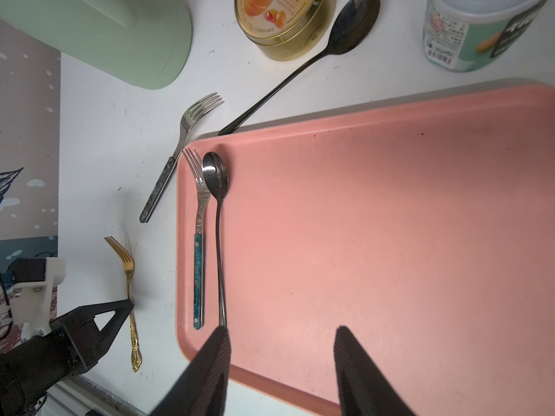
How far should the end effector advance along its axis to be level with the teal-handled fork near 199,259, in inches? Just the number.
6.9
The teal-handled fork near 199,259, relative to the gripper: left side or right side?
left
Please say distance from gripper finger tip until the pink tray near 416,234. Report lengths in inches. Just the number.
6.3
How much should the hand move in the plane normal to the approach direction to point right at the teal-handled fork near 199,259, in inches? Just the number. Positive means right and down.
-4.2, 4.0
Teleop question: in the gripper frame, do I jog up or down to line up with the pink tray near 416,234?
down
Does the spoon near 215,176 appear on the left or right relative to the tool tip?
left
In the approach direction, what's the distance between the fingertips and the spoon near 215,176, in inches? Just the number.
8.1
